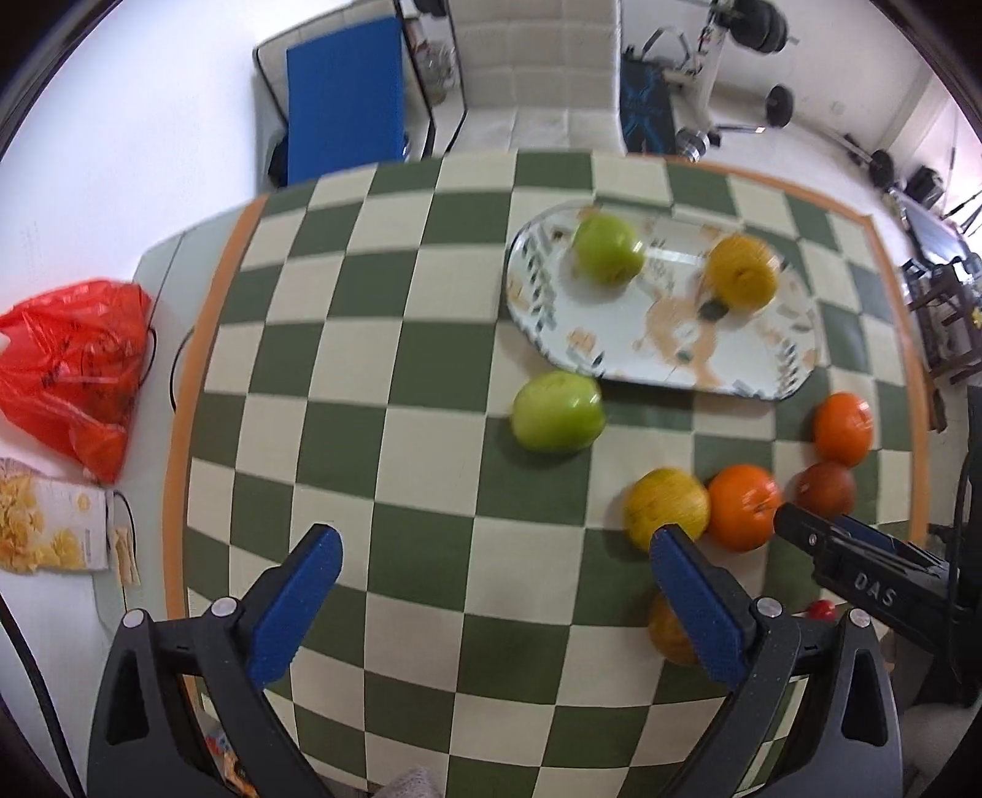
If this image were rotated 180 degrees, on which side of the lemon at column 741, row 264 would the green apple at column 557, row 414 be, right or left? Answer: Right.
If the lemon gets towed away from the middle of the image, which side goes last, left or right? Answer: Left.
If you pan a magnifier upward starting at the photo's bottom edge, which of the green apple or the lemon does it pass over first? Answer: The green apple.
